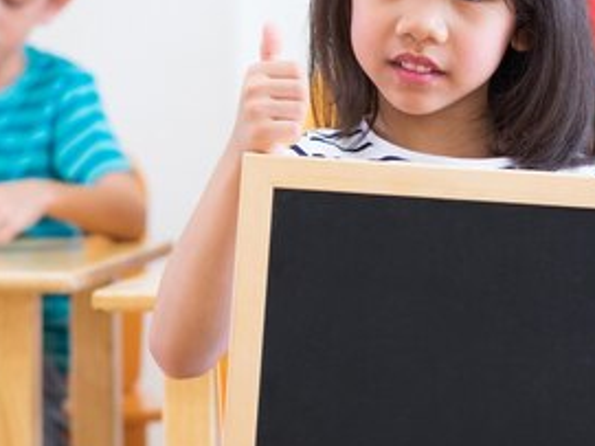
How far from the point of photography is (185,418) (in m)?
1.72

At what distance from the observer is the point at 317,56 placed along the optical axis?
149cm

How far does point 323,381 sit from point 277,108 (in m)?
0.20

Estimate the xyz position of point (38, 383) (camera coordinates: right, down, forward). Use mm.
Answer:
(-277, 171, 1969)

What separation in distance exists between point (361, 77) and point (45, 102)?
108 centimetres

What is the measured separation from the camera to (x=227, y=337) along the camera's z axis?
1.43 metres

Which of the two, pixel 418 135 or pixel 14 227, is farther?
pixel 14 227

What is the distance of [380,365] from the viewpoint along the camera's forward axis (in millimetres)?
1279

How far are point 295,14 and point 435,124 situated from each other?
1.75 metres

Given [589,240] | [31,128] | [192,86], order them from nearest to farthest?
[589,240] < [31,128] < [192,86]

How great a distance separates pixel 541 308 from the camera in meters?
1.27

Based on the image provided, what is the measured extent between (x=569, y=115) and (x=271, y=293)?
324 millimetres

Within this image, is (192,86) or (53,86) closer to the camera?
(53,86)

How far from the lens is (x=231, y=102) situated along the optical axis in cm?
296

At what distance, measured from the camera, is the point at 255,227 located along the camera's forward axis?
1.26 metres

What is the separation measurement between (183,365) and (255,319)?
17 centimetres

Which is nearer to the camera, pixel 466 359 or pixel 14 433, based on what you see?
pixel 466 359

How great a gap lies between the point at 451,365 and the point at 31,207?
3.38 ft

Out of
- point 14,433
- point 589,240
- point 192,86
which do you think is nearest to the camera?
point 589,240

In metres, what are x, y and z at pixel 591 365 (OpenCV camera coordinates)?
(0.20, 0.10, 1.27)

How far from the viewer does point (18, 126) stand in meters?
2.47

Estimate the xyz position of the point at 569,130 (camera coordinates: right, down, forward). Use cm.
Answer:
(22, -7, 146)

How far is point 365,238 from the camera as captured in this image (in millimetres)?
1270
